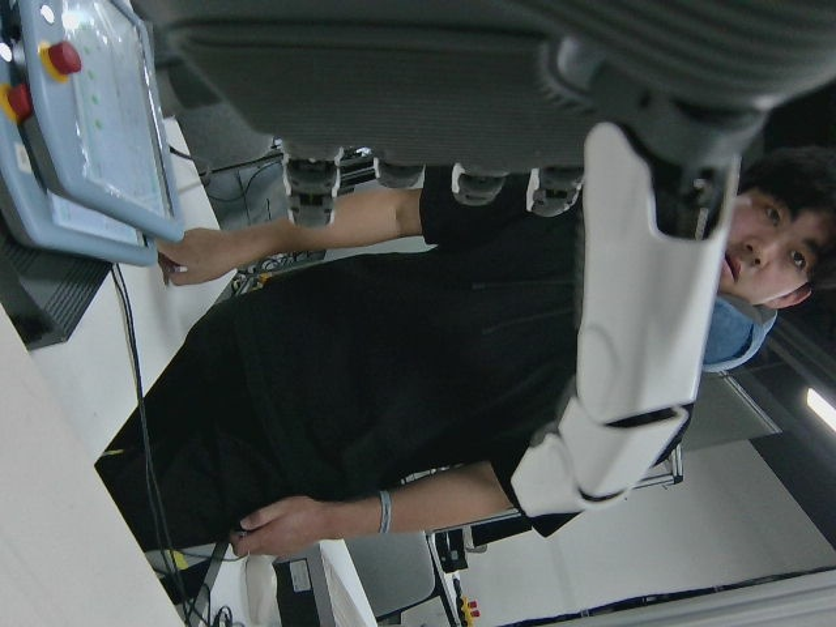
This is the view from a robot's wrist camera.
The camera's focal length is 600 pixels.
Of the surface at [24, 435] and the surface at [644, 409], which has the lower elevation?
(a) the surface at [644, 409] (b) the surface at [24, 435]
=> (b)
